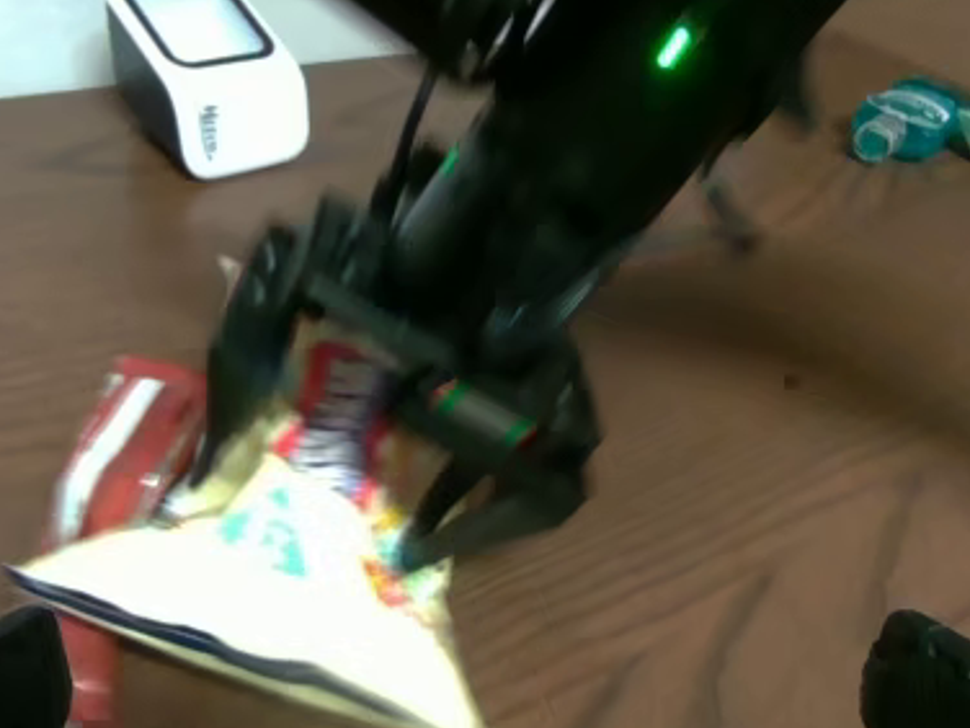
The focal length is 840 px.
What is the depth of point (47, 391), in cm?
36.2
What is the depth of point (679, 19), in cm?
18.0
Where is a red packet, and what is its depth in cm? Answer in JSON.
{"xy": [135, 445], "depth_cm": 32.7}
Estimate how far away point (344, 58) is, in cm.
69.6
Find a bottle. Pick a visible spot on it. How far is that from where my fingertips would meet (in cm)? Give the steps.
Where the fingertips would meet: at (451, 656), depth ≈ 9.5 cm
Bottle: at (904, 125), depth ≈ 69.2 cm
Forward = object depth - fingertip depth = 69.2 - 9.5 = 59.7 cm
Right of the fingertips ≈ 37.0 cm
Down from the fingertips ≈ -22.9 cm
Total distance = √(forward² + right² + down²) = √(59.7² + 37.0² + (-22.9)²) = 73.9 cm
